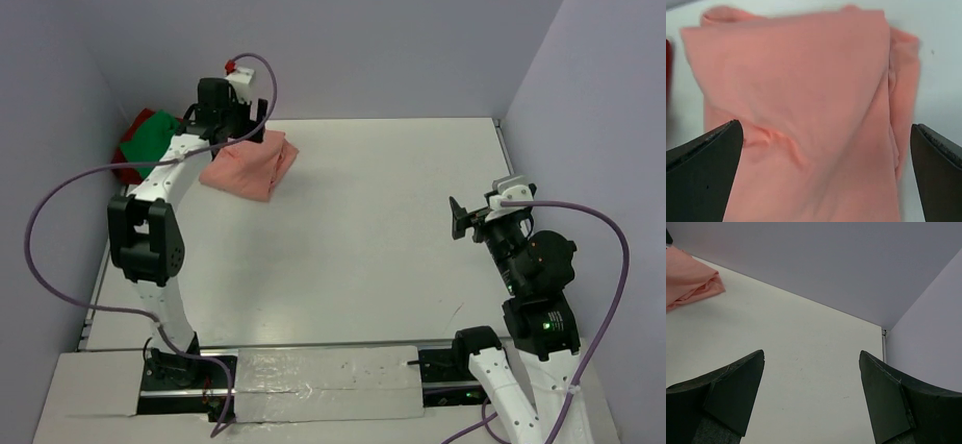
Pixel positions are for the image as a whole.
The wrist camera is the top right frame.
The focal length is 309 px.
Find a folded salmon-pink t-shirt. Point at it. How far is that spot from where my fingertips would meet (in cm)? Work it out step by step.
Where the fingertips would meet: pixel (824, 128), depth: about 14.9 cm
Folded salmon-pink t-shirt: pixel (799, 90), depth: about 30.2 cm
Forward = object depth - fingertip depth = 30.2 - 14.9 = 15.3 cm
Right of the fingertips: about -3.1 cm
Down from the fingertips: about -1.9 cm
Straight-line distance = sqrt(forward^2 + right^2 + down^2) = sqrt(15.3^2 + (-3.1)^2 + (-1.9)^2) = 15.7 cm
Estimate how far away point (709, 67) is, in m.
0.306
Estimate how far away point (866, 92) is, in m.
0.304
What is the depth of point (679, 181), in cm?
9.1
